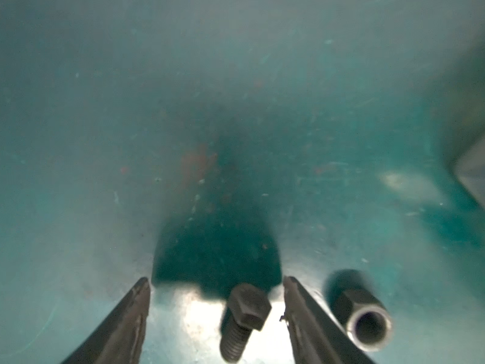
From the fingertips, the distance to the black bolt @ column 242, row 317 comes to 0.015 metres.
